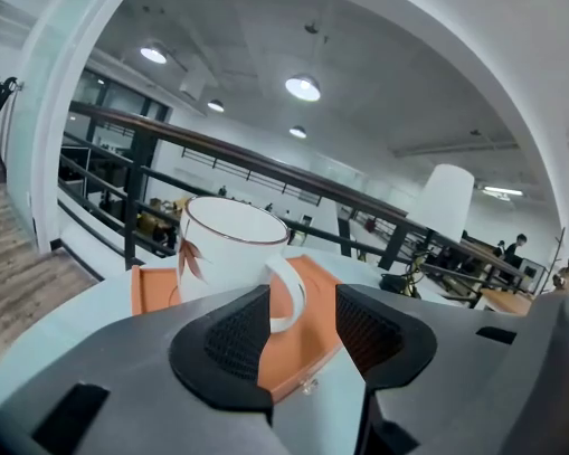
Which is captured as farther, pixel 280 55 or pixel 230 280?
pixel 280 55

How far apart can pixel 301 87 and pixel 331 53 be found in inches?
49.32

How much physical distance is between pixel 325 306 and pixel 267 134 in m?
6.26

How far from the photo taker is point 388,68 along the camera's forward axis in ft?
5.78

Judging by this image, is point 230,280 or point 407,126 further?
point 407,126

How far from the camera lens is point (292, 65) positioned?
257.5 centimetres

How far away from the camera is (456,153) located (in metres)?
2.94

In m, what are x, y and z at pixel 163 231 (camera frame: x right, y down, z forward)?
(-3.128, 0.188, 3.996)

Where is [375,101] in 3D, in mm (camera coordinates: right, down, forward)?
(1990, -2795, 2815)

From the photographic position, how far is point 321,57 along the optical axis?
210.9cm

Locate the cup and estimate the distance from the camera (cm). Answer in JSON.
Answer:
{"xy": [224, 248], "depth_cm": 9.1}

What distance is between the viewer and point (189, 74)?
2501 mm

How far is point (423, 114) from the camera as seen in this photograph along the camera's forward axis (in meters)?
2.45

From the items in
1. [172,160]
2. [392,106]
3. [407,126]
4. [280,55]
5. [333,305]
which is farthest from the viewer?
[172,160]

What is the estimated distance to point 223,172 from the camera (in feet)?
18.96

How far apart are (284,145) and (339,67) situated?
3.51 meters

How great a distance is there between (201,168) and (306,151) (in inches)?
154.36

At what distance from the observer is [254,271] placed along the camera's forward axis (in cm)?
11.8
